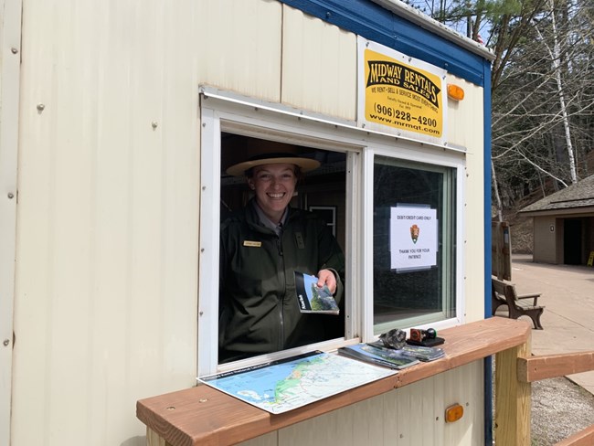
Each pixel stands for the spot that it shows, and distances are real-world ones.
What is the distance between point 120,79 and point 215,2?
19.7 inches

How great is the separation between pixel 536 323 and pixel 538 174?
2925 centimetres

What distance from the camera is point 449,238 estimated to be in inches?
110

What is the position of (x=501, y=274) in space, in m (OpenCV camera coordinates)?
(4.53, 1.14, 9.95)

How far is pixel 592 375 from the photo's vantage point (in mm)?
5484

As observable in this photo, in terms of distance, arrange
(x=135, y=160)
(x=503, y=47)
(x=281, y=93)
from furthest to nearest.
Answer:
1. (x=503, y=47)
2. (x=281, y=93)
3. (x=135, y=160)

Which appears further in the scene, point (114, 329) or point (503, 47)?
point (503, 47)

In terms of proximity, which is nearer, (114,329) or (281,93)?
(114,329)

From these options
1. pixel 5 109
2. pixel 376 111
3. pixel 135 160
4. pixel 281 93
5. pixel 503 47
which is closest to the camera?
pixel 5 109

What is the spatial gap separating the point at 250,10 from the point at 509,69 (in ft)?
33.4

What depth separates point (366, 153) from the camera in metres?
2.24

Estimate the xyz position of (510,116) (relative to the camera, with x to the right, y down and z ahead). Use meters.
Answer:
(5.46, -2.72, 11.48)

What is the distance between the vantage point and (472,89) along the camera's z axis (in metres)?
2.94

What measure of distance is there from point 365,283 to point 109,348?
1246mm

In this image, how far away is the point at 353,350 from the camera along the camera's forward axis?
2.04 m

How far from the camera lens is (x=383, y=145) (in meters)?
2.32

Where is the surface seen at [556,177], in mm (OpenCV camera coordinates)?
(16126, -2816, 27938)

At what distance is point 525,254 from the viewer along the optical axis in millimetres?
29047

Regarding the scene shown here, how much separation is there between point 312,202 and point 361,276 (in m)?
1.56

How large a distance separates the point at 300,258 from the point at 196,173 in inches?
39.3

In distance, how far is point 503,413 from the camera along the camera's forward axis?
266 cm

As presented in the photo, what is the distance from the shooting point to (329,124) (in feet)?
6.74

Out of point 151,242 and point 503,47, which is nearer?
point 151,242
